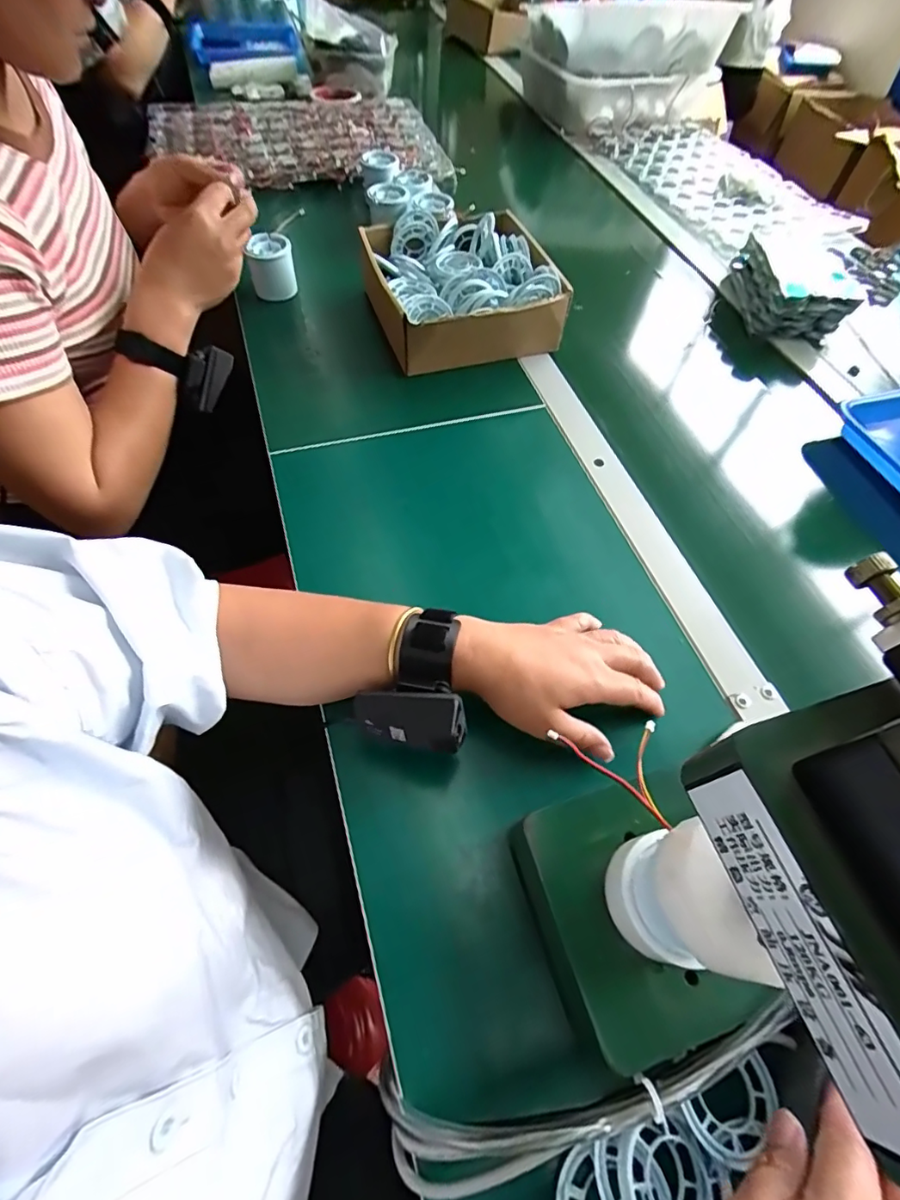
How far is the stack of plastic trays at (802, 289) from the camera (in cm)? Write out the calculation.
Edges: (719, 290), (865, 290)
True size ≈ 20.6 cm
Apparent size = 865 - 719 = 146 px
Focal length ≈ 510 px
Depth = focal length · true size / apparent size = 510 · 20.6 / 146 = 72.0 cm
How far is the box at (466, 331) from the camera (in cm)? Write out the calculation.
Edges: (369, 303), (569, 281)
True size ≈ 25.0 cm
Apparent size = √((569 - 369)² + (303 - 281)²) = 201 px
Depth = focal length · true size / apparent size = 510 · 25.0 / 201 = 63.4 cm
